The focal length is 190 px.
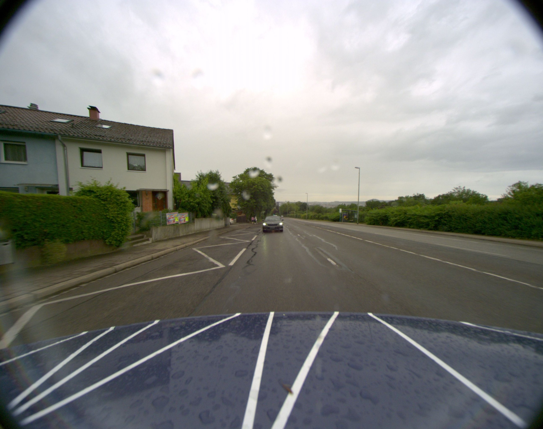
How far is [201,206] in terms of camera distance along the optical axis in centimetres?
1669

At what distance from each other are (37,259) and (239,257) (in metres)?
5.80

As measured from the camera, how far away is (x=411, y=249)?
27.9 feet

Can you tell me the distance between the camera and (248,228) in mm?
24721

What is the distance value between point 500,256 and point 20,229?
610 inches

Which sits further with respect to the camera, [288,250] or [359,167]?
[359,167]

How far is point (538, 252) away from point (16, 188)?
27.8 meters

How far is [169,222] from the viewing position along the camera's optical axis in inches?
479

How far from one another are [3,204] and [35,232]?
1.02 meters

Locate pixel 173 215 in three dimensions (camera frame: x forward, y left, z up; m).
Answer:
(12.56, 6.49, 0.05)

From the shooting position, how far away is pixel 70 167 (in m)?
12.4

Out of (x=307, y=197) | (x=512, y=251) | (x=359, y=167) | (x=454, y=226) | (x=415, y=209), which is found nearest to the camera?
(x=512, y=251)

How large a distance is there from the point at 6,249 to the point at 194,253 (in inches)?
198

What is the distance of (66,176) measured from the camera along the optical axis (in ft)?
40.5

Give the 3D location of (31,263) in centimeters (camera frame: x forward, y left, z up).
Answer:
(527, 666, -130)

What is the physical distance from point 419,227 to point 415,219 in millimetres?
1071

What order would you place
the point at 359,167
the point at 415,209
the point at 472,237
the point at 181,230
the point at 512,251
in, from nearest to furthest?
the point at 512,251, the point at 181,230, the point at 472,237, the point at 415,209, the point at 359,167

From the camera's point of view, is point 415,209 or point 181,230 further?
point 415,209

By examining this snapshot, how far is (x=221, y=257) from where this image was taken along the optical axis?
25.4 ft

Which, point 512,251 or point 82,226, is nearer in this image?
point 82,226

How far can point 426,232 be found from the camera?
1846 centimetres

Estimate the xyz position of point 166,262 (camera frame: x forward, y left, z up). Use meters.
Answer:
(7.08, 3.96, -1.71)

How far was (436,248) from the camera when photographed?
887cm
